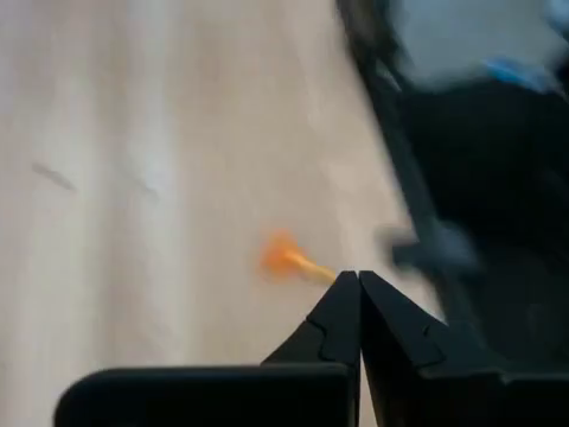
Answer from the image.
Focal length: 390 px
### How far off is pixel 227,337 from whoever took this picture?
21.2 centimeters

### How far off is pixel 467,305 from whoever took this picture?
23.7 centimeters

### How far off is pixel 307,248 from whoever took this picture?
24.1 centimeters

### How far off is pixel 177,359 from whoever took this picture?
20.5 centimeters

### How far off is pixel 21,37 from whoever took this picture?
28.2 centimeters

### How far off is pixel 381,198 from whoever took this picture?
26.4 centimeters

